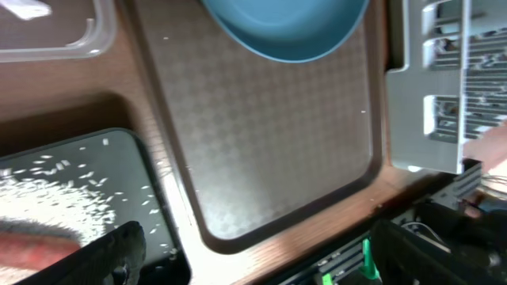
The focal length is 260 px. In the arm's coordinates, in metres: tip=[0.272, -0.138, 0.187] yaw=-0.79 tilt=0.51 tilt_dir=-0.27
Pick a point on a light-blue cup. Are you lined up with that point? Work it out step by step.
Light-blue cup: pixel (291, 31)
Going straight down, the gripper lands at: (172, 138)
Error right in the image ≈ 0.134 m
Error up in the image ≈ 0.117 m
Image right, in the arm's axes = (cos(yaw), sin(yaw)) = (cos(-0.79), sin(-0.79)) = (0.704, -0.710)
Image up, in the arm's axes = (-sin(yaw), cos(yaw)) = (0.710, 0.704)
Move = error right × image right + error up × image up = 0.134 × (0.704, -0.710) + 0.117 × (0.710, 0.704) = (0.177, -0.013) m
Goal = tip + move = (0.272, -0.138) + (0.177, -0.013) = (0.449, -0.151) m
Length of the move = √(0.177² + (-0.013)²) = 0.177 m
Lined up (within 0.02 m)? 0.177 ≥ 0.02, so no
